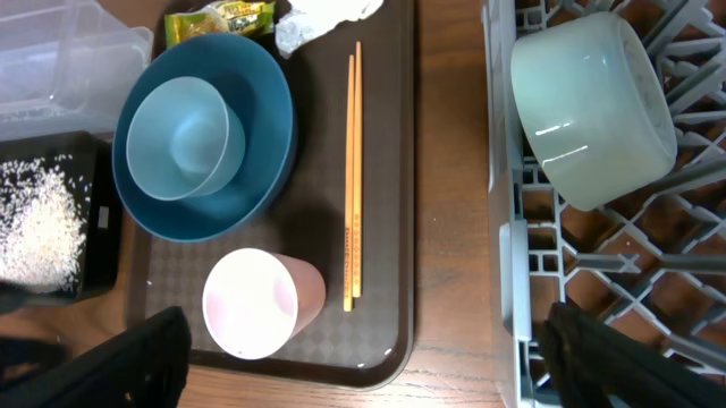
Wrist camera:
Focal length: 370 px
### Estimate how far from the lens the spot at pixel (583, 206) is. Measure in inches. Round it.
About 8 in

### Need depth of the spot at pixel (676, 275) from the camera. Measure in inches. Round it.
About 10 in

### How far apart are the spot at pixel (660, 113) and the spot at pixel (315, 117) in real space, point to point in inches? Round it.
About 10 in

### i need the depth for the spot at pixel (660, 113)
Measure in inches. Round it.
About 8 in

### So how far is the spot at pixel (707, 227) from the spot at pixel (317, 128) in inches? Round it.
About 12 in

